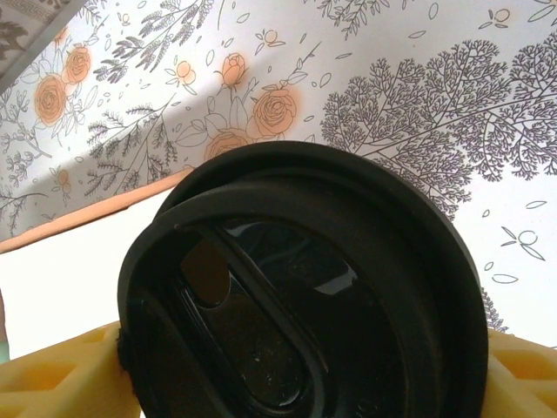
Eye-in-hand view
camera depth of point <382, 244>:
6.1 cm
point-to-point distance the takeout coffee at <297, 287>–point <385, 231>:
2.0 cm
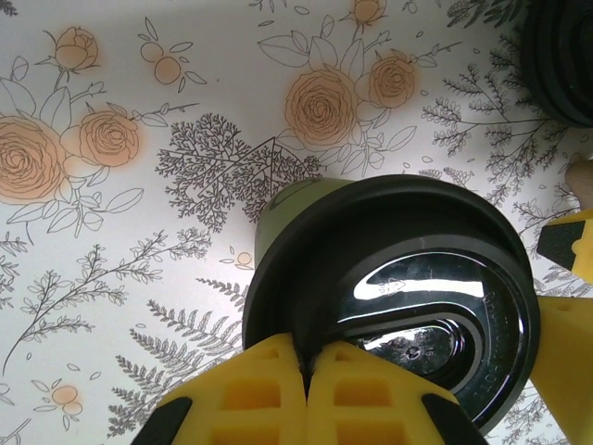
camera depth of the black lid at <398, 297>:
8.9 cm
point-to-point distance point <304, 63>–the black lid at <398, 297>:
13.8 cm
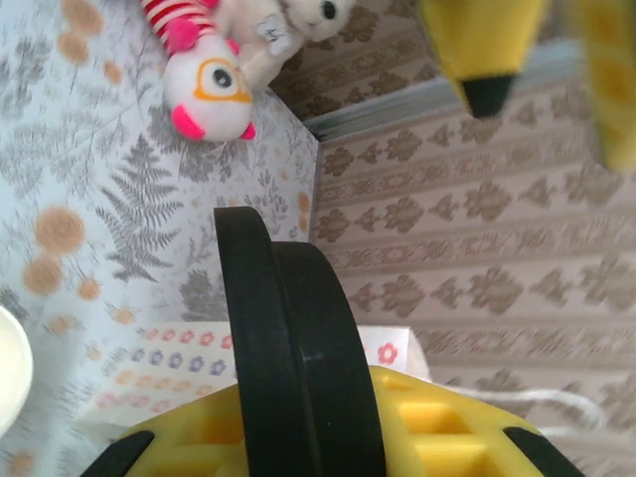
camera depth of the round black lid at <299, 339>:
5.8 cm
point-to-point distance the round black lid at <299, 339>–point <359, 400>:
1.3 cm
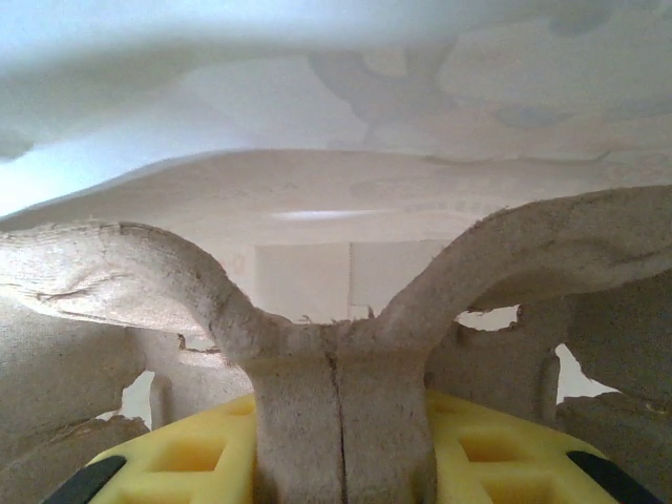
camera depth of point <610, 239>:
7.3 cm
point-to-point distance point <170, 410>–point <610, 239>:
11.3 cm
